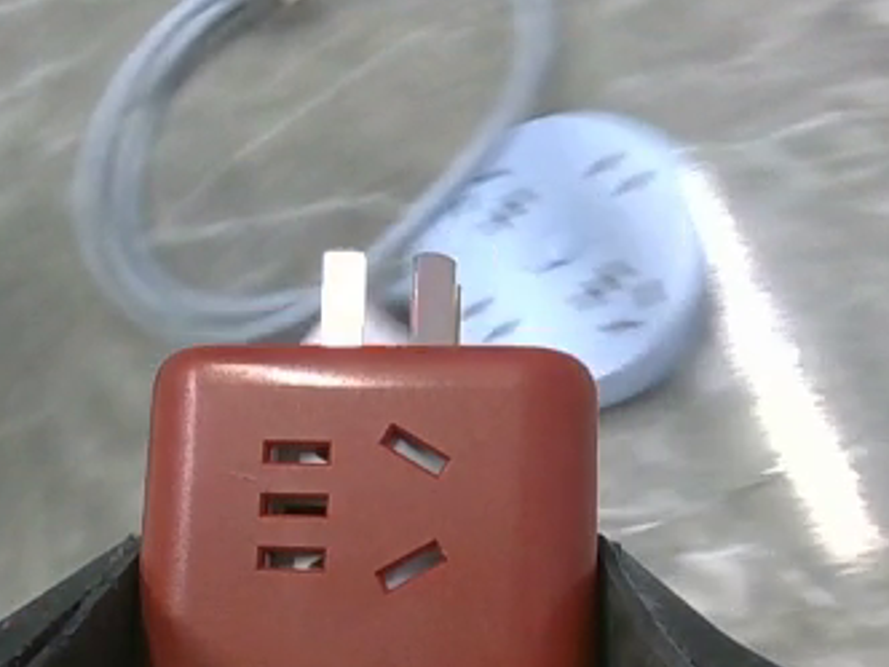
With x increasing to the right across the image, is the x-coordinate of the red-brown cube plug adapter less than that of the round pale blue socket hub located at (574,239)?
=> Yes
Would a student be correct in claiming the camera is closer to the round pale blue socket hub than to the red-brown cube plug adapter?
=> No
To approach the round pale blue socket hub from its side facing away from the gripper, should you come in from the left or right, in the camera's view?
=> Right
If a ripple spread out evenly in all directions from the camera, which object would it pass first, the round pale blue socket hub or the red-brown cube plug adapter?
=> The red-brown cube plug adapter
